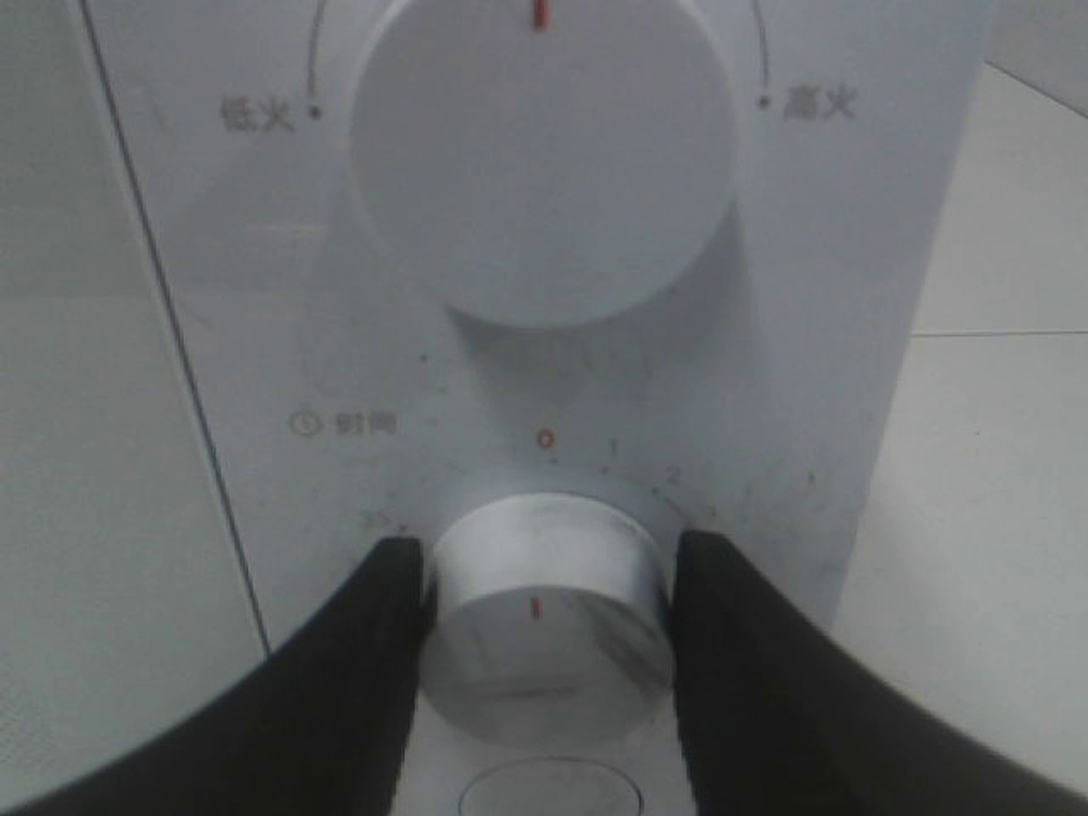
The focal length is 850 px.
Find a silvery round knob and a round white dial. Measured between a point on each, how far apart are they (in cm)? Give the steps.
Silvery round knob: at (539, 623), depth ≈ 11.3 cm
Round white dial: at (539, 160), depth ≈ 7.9 cm
Difference in the image plane ≈ 5.3 cm
Depth difference = 11.3 − 7.9 = 3.4 cm
Distance = √(difference in the image plane² + depth difference²) = √(5.3² + 3.4²) = 6.3 cm
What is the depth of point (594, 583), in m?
0.112
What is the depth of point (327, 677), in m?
0.080
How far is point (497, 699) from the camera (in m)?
0.120
